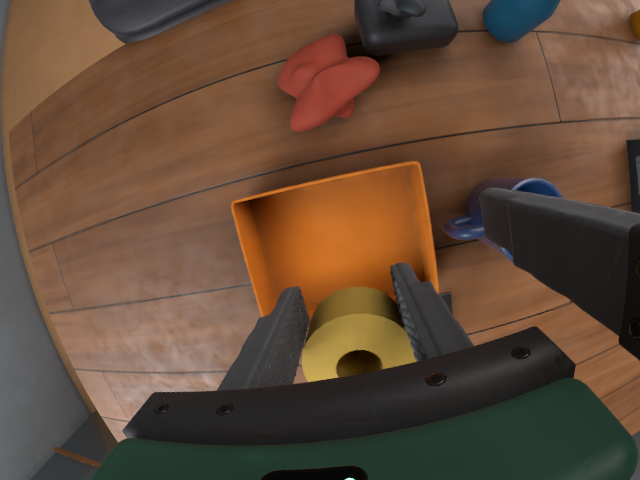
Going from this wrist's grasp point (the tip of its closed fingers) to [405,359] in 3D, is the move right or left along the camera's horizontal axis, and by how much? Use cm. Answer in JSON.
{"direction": "right", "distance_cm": 2.7}

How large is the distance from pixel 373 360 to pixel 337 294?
4.4cm

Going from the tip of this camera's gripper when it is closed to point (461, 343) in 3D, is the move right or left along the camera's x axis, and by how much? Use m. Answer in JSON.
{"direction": "right", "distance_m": 0.026}

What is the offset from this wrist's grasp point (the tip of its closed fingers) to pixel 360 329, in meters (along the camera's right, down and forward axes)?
(0.003, 0.011, -0.036)

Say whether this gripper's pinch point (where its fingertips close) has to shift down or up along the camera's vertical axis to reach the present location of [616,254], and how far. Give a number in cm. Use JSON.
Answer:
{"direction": "up", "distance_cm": 2.9}

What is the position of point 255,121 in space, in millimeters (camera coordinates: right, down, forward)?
(-70, -129, 321)

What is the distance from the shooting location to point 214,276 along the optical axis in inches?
14.36

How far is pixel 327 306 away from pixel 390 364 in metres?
0.046

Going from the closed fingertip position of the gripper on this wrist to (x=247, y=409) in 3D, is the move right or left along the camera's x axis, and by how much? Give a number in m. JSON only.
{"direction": "left", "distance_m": 0.034}

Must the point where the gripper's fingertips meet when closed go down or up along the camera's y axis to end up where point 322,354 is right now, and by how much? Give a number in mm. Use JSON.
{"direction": "down", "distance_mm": 26}

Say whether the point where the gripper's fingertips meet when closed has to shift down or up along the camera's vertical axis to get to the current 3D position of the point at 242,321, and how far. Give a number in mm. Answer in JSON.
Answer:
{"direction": "down", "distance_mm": 70}

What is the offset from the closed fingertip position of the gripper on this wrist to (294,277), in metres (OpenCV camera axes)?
(-0.046, 0.010, 0.170)

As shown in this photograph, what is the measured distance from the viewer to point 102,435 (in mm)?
1188

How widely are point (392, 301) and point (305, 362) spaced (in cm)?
6.1

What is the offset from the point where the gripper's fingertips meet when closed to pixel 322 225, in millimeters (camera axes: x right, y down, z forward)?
(-14, -47, 154)

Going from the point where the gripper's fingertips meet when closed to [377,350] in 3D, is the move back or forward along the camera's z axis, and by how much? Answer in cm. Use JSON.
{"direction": "back", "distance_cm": 3.6}

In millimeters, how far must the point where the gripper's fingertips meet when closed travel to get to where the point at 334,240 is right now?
160

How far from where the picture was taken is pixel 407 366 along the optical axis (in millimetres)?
68

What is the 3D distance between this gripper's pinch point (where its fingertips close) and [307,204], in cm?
16.9

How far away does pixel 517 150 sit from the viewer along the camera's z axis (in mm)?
300
